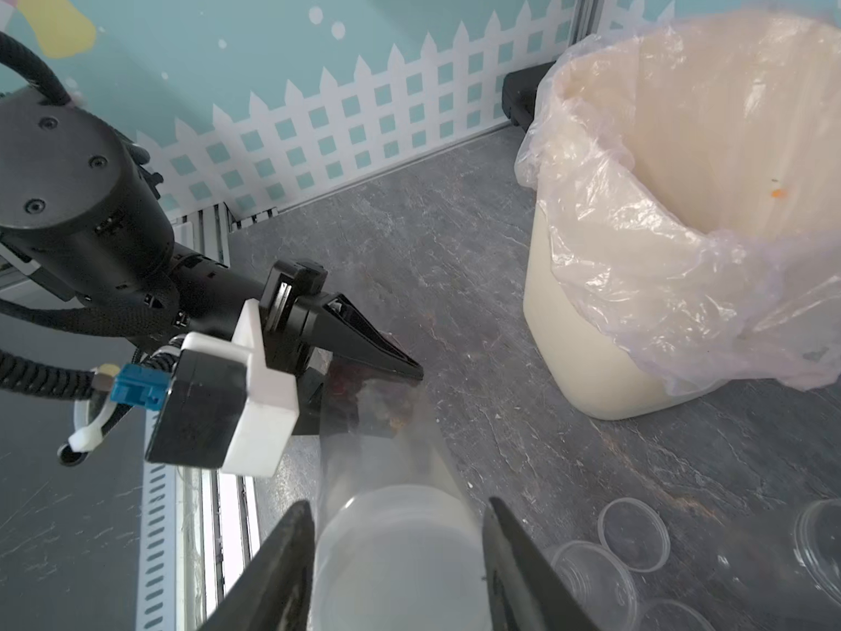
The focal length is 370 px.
Query: For the next grasp on the lid located at x=632, y=531, shift left or shift right?
Result: right
Query: Along the approach vector, what's the offset from the TCP to the lid located at x=632, y=531? (Unit: metres) Roughly is fine. Leave out the unit.
Result: 0.16
